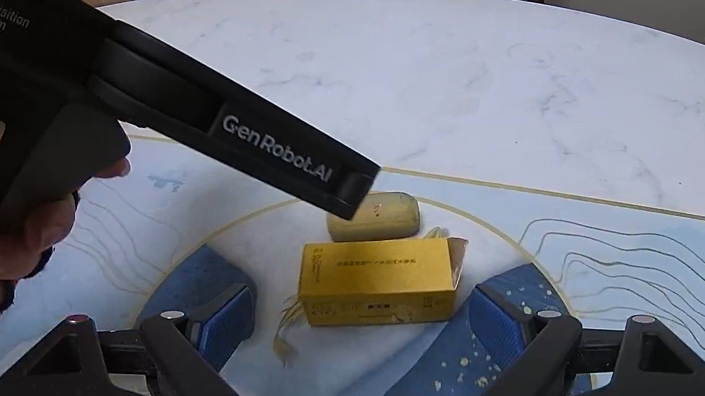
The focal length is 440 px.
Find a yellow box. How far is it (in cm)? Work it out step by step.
Location: (405, 281)
Opposite edges: (299, 285), (458, 278)
Apparent size = sqrt((458 - 299)^2 + (285 - 278)^2) = 159 px
Physical size: about 7.1 cm
Distance = focal length * physical size / apparent size = 440 * 7.1 / 159 = 19.6 cm
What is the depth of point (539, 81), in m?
0.332
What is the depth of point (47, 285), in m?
0.236
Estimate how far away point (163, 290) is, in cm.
22.9
